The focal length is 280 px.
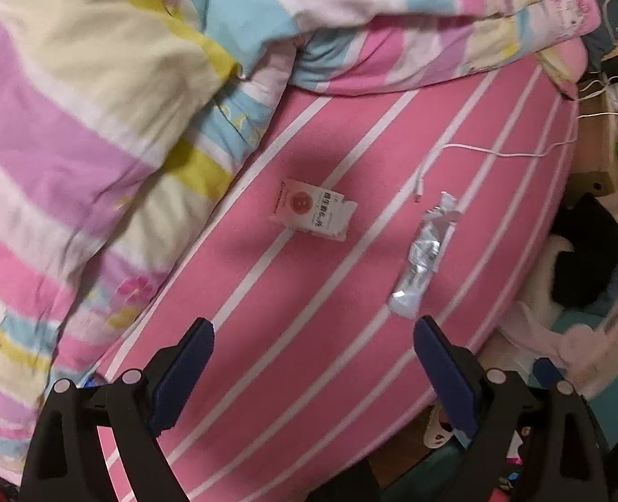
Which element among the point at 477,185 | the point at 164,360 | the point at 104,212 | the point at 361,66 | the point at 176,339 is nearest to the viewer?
the point at 164,360

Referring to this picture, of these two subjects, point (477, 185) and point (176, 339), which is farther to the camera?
point (477, 185)

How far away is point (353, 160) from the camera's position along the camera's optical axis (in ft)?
0.874

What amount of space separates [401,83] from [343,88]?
6.3cm

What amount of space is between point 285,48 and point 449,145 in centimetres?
21.7

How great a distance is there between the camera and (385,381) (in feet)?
0.920

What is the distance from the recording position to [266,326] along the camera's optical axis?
0.868ft

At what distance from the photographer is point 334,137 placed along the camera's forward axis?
0.865ft

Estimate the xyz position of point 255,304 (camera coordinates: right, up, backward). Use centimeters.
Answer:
(-5.2, -5.2, -26.3)

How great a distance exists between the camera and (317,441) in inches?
10.92

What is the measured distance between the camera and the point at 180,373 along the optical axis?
8.1 cm

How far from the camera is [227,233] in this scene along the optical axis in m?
0.257

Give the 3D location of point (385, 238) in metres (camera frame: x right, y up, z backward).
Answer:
(0.078, 0.012, -0.272)

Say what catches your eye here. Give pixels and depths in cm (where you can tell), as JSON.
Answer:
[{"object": "white charging cable", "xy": [485, 151]}, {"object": "long crumpled silver wrapper", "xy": [423, 257], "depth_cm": 26.5}, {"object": "striped pastel quilt", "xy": [69, 134]}]

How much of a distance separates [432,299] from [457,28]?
0.944ft

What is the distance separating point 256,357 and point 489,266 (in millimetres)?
289

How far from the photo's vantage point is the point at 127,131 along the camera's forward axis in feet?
0.365

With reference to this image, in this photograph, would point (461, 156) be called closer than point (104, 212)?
No
